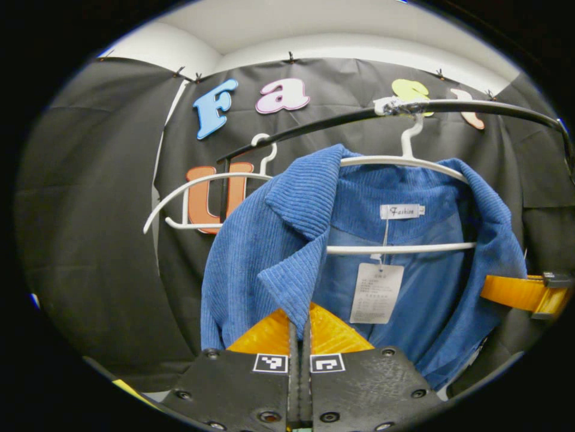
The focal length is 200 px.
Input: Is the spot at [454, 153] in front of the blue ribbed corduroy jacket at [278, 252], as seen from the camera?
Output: No
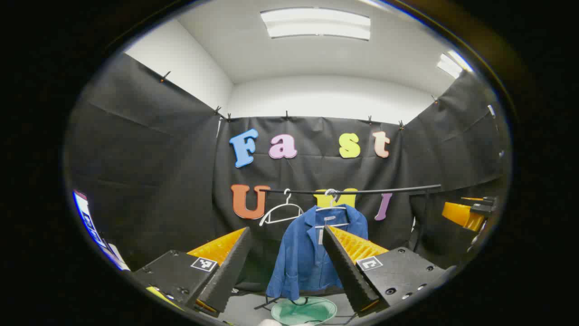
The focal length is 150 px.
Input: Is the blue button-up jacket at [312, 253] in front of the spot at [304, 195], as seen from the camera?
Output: Yes
